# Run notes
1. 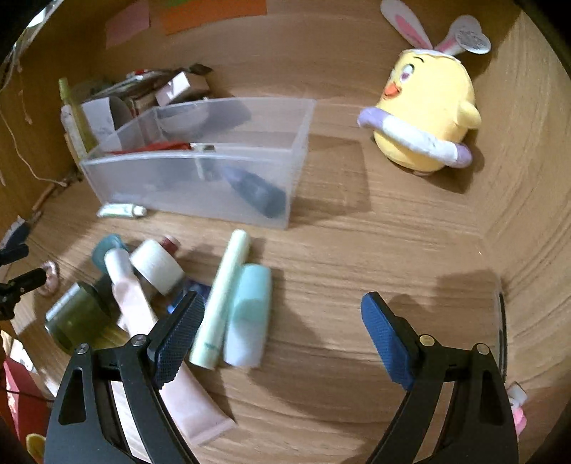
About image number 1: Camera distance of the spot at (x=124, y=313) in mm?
114 millimetres or so.

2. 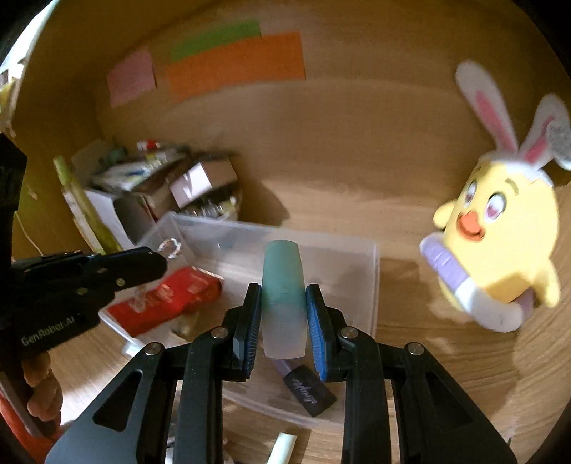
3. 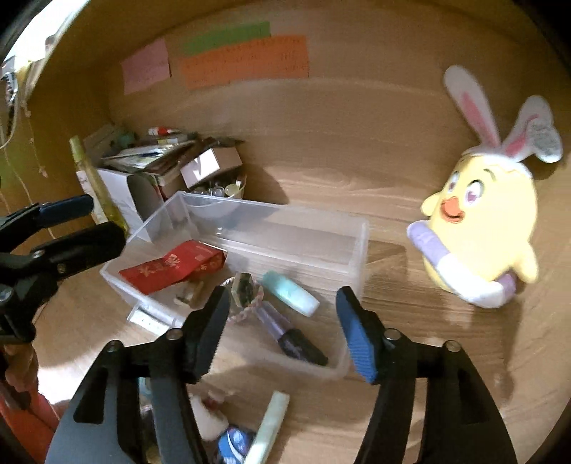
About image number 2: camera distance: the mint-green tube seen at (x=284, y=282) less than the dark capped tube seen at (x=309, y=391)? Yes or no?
yes

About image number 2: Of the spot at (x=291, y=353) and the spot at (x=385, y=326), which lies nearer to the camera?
the spot at (x=291, y=353)

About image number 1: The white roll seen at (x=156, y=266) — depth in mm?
It's about 132 millimetres away.

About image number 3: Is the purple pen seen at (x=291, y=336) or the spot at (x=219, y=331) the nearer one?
The spot at (x=219, y=331) sits closer.

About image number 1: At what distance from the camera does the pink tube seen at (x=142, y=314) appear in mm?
The depth is 112 millimetres.

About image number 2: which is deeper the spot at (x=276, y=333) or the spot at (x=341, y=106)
The spot at (x=341, y=106) is the more distant one.

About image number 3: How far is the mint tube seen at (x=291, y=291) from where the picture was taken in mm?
Somewhere near 227 millimetres.

